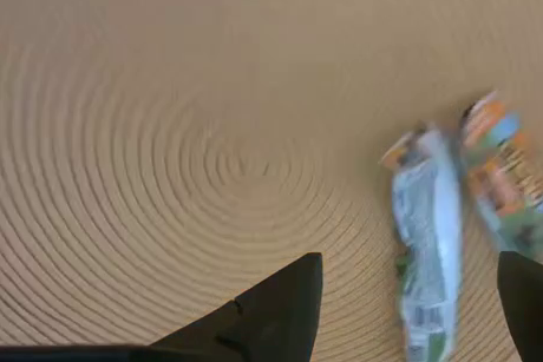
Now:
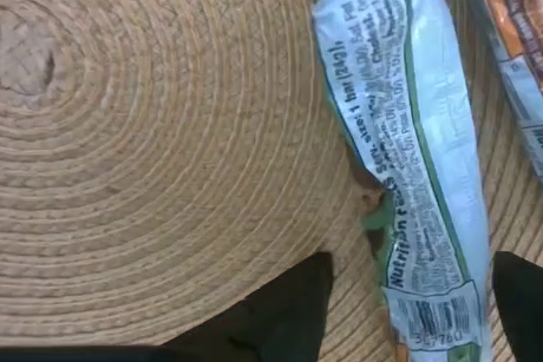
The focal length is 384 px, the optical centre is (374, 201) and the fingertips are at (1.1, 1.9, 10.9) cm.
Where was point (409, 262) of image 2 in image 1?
[416, 285]
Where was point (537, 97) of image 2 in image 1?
[494, 216]
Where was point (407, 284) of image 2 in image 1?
[413, 296]
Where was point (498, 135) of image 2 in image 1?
[474, 231]
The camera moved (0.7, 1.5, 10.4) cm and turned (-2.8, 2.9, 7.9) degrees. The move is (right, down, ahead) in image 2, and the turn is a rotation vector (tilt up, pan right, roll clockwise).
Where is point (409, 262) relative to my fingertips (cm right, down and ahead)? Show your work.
Match in image 1: (416, 285)
Lens distortion: small
Corrected for the turn = (416, 285) rotated by (2.8, -2.9, -7.9) degrees = (406, 260)
Shift in x = 406 - 409 = -3 px, too small to triangulate
Depth ≈ 8.8 cm
Right of the camera = (x - centre x) * depth / focal length = (409 - 374) * 8.8 / 384 = 0.8 cm
Down from the camera = (y - centre y) * depth / focal length = (262 - 201) * 8.8 / 384 = 1.4 cm
From the fingertips = (right, down, depth) - fingertips = (0.8, 1.4, 8.8) - (1.1, 1.9, 10.9) = (-0.3, -0.5, -2.1) cm
Between the fingers? maybe
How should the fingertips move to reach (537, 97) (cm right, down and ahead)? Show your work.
Match in image 1: (494, 216)
Lens distortion: small
Corrected for the turn = (494, 216) rotated by (2.8, -2.9, -7.9) degrees = (473, 182)
Shift in y = 182 - 97 = 85 px
Pixels from centre = 182 - 201 = -19 px
Depth = (focal length * move down - pixels from centre * move ahead) / shift = (384 * 1.5 - (-19) * 10.4) / 85 = (576 - (-197.6)) / 85 = 773.6 / 85 = 9.1 cm
Right of the camera = (x - centre x) * depth / focal length = (537 - 374) * 9.1 / 384 = 3.9 cm
Down from the camera = (y - centre y) * depth / focal length = (97 - 201) * 9.1 / 384 = -2.5 cm
From the fingertips = (right, down, depth) - fingertips = (3.9, -2.5, 9.1) - (1.1, 1.9, 10.9) = (2.8, -4.4, -1.8) cm
Between the fingers? no
